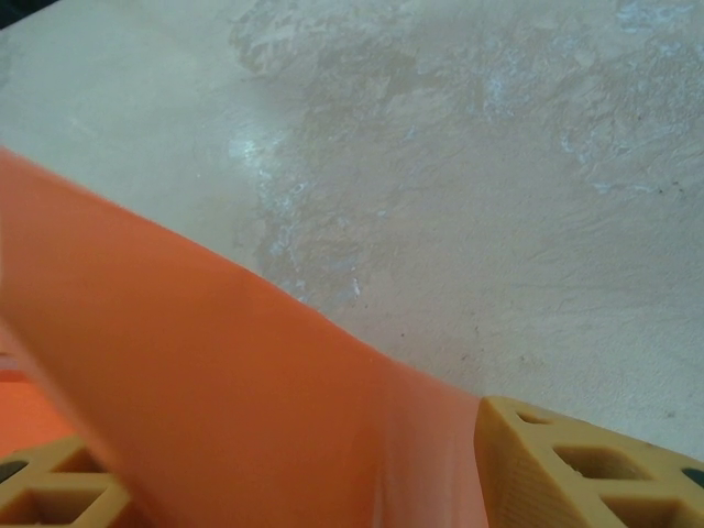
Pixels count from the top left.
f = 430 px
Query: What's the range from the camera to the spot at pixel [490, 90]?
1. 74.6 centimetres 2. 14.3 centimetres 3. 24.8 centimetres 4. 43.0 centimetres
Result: 3
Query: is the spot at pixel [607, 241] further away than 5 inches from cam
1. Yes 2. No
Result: 1
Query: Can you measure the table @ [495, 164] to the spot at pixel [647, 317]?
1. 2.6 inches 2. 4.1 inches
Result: 2
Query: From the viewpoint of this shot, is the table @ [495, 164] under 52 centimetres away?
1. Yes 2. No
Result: 1
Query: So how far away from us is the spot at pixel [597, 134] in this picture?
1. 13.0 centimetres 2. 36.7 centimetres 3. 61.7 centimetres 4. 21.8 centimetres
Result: 4
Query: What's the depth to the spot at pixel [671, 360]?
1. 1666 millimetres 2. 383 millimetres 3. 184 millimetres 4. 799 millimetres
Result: 3
